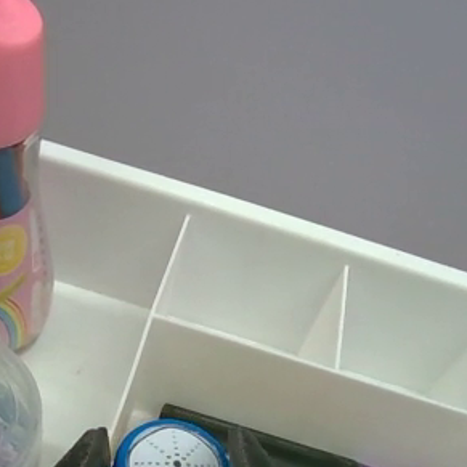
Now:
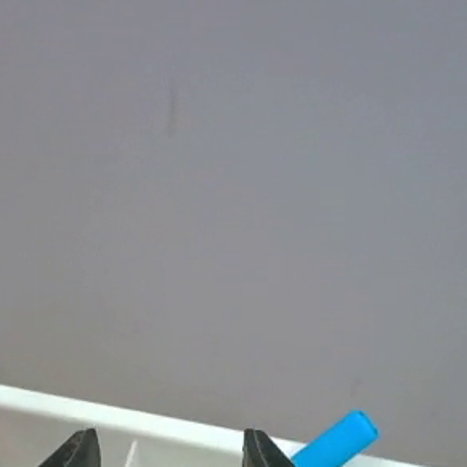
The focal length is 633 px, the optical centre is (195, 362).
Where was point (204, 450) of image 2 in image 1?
[257, 225]
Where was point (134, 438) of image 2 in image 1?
[187, 211]
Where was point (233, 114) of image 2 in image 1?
out of view
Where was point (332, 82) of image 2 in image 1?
out of view
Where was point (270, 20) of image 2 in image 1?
out of view
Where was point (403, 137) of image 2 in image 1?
out of view
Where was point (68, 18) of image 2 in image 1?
out of view
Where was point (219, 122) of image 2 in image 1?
out of view
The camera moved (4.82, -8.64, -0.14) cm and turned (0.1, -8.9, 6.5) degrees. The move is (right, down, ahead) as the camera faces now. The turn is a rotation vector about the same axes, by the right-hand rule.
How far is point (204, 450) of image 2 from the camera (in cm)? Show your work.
In image 1: (257, 225)
Lens distortion: small
Corrected for the turn = (257, 225) rotated by (-0.1, 8.9, -6.5) degrees = (342, 211)
Shift in y = 211 - 450 = -239 px
Pixels from centre = 211 - 362 = -151 px
Depth = (focal length * move down - pixels from centre * move ahead) / shift = (633 * (-8.64) - (-151) * (-0.14)) / (-239) = (-5469.12 - 21.14) / (-239) = -5490.26 / (-239) = 23.0 cm
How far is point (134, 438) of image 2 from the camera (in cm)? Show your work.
In image 1: (187, 211)
Lens distortion: small
Corrected for the turn = (187, 211) rotated by (-0.1, 8.9, -6.5) degrees = (268, 207)
Shift in y = 207 - 438 = -231 px
Pixels from centre = 207 - 362 = -155 px
Depth = (focal length * move down - pixels from centre * move ahead) / shift = (633 * (-8.64) - (-155) * (-0.14)) / (-231) = (-5469.12 - 21.7) / (-231) = -5490.82 / (-231) = 23.8 cm
